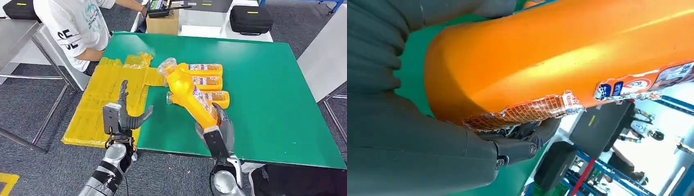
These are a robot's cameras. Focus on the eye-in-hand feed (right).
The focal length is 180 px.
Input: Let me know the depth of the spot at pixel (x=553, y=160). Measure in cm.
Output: 90.6 centimetres.
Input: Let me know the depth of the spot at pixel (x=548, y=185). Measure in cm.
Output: 92.4 centimetres.
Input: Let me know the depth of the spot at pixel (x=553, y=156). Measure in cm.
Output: 91.0 centimetres.
